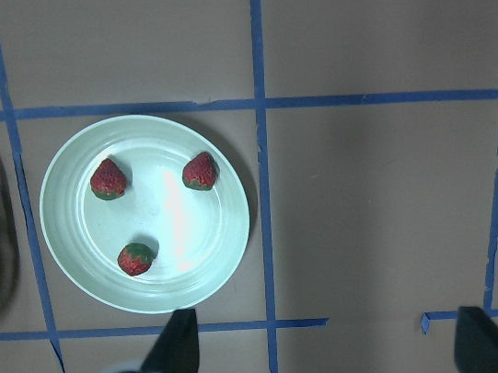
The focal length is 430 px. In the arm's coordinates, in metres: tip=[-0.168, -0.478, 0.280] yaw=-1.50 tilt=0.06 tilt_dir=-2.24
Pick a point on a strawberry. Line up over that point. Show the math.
Strawberry: pixel (200, 173)
Where the gripper would land: (298, 185)
Offset right in the picture ≈ -0.091 m
Offset up in the picture ≈ 0.019 m
Picture right, in the arm's axes = (cos(yaw), sin(yaw)) = (cos(-1.50), sin(-1.50)) = (0.071, -0.997)
Picture up, in the arm's axes = (-sin(yaw), cos(yaw)) = (0.997, 0.071)
Move = offset right × picture right + offset up × picture up = -0.091 × (0.071, -0.997) + 0.019 × (0.997, 0.071) = (0.012, 0.092) m
Goal = tip + move = (-0.168, -0.478) + (0.012, 0.092) = (-0.156, -0.386) m
Length of the move = √(0.012² + 0.092²) = 0.093 m
Already lined up (within 0.02 m)? 0.093 ≥ 0.02, so no
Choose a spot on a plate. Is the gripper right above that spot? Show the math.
Plate: pixel (196, 230)
Where the gripper would land: (298, 185)
Offset right in the picture ≈ -0.104 m
Offset up in the picture ≈ -0.042 m
Picture right, in the arm's axes = (cos(yaw), sin(yaw)) = (cos(-1.50), sin(-1.50)) = (0.071, -0.997)
Picture up, in the arm's axes = (-sin(yaw), cos(yaw)) = (0.997, 0.071)
Move = offset right × picture right + offset up × picture up = -0.104 × (0.071, -0.997) + (-0.042) × (0.997, 0.071) = (-0.049, 0.101) m
Goal = tip + move = (-0.168, -0.478) + (-0.049, 0.101) = (-0.217, -0.377) m
Length of the move = √((-0.049)² + 0.101²) = 0.112 m
Lined up (within 0.02 m)? 0.112 ≥ 0.02, so no
